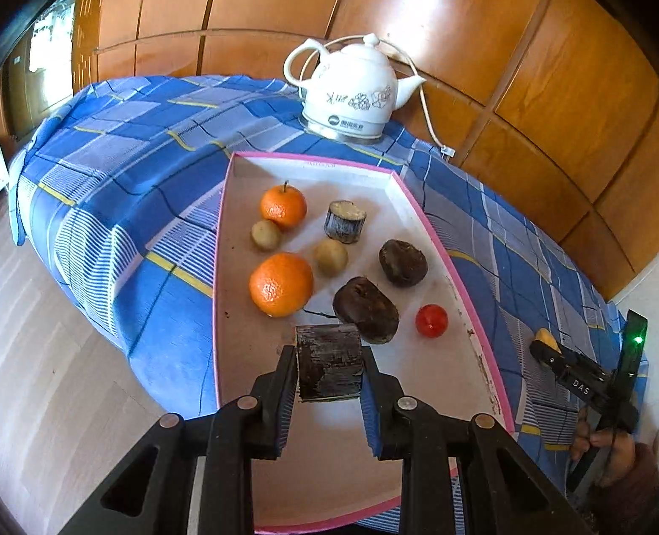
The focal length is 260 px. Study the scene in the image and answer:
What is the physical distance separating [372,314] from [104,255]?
213mm

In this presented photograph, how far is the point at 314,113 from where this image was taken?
1.230 ft

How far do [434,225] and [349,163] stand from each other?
0.118 meters

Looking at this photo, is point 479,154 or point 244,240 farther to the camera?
point 479,154

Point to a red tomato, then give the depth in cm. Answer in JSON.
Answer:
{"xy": [431, 320], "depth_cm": 17.9}

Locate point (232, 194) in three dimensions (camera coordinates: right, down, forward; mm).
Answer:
(-91, -69, 225)

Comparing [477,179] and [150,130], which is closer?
[150,130]

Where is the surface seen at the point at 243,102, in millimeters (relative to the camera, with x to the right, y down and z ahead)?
(-149, -297, 375)

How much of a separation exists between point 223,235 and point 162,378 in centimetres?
11.4

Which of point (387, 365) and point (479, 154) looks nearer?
point (387, 365)

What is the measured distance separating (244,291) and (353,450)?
0.422ft

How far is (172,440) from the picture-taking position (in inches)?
1.98

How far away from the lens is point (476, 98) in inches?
15.95

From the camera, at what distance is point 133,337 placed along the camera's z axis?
144 mm

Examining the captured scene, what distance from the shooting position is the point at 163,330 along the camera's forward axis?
149mm

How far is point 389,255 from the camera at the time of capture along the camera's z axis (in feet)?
0.681

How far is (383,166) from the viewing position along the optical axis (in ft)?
1.165

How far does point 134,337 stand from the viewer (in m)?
0.145
